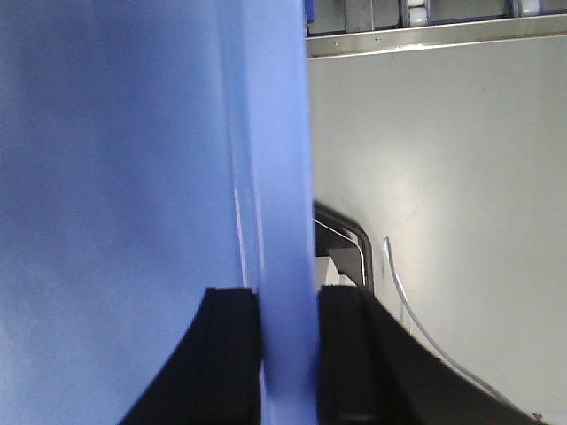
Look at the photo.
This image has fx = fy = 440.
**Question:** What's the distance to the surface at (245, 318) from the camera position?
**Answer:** 9.8cm

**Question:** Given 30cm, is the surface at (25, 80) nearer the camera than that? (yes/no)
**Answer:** Yes

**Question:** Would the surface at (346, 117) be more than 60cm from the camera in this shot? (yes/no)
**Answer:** Yes

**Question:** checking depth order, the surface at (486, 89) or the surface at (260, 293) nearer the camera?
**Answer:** The surface at (260, 293)

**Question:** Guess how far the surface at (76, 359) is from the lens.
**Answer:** 20.6cm

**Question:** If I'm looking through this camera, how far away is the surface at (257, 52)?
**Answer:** 10.6cm

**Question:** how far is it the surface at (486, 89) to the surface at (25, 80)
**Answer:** 102.2cm

